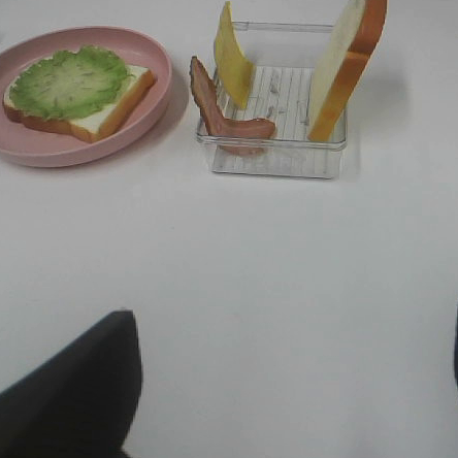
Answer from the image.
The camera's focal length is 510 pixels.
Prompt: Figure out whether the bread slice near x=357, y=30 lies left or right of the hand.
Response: Right, that's it.

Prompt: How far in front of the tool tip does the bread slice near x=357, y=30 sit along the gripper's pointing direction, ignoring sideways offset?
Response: Around 34.3cm to go.

